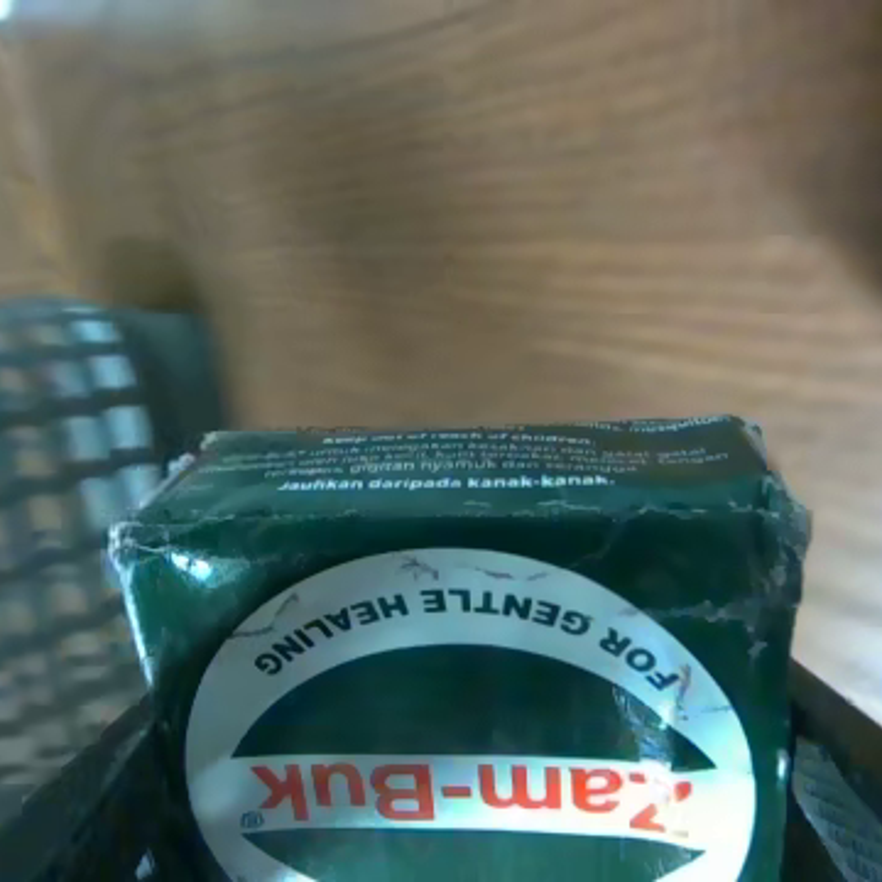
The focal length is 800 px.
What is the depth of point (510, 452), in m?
0.08
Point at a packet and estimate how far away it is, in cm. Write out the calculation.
Location: (461, 613)
Opposite edges: (142, 659), (787, 647)
Span in the image = √((787 − 142)² + (659 − 647)²) = 645 px
True span ≈ 5.6 cm
Depth = focal length × true span / span in the image = 800 × 5.6 / 645 = 6.9 cm
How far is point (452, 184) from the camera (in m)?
0.22
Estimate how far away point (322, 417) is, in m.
0.33
